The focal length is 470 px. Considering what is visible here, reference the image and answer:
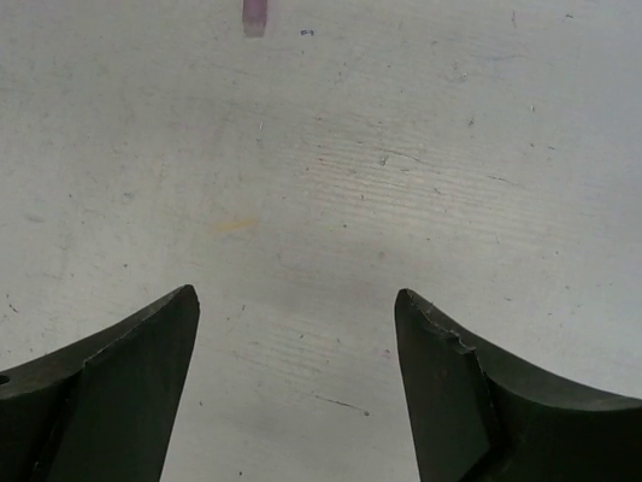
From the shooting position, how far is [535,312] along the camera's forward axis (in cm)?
23.5

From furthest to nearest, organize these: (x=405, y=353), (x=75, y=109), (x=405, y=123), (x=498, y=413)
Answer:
(x=75, y=109), (x=405, y=123), (x=405, y=353), (x=498, y=413)

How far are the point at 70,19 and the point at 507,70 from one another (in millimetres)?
238

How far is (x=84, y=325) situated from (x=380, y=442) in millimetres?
175

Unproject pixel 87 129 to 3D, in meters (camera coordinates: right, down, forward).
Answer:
(-0.131, -0.062, 0.262)

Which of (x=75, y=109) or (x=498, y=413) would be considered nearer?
(x=498, y=413)

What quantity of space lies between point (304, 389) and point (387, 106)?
15.4 centimetres

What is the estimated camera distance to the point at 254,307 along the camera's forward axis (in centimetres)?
25.2

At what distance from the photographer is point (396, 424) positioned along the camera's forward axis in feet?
0.800

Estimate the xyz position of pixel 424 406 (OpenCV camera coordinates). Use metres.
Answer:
(0.025, 0.040, 0.112)

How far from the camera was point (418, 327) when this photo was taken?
0.390 ft

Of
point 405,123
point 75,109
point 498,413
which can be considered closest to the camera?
point 498,413

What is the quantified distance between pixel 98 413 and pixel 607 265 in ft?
0.769

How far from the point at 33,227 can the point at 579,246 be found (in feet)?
0.967

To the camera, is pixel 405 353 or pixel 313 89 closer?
pixel 405 353

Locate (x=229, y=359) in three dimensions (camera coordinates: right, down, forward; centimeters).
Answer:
(-5.0, 6.4, 25.4)

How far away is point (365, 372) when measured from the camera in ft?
0.806

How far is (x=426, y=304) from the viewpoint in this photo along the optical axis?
128 mm

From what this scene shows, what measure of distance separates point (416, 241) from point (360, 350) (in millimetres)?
63

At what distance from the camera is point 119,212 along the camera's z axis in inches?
10.24

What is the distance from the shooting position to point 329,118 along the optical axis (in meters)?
0.246

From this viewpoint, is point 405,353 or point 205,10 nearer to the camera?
point 405,353

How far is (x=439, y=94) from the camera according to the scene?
24.0 cm
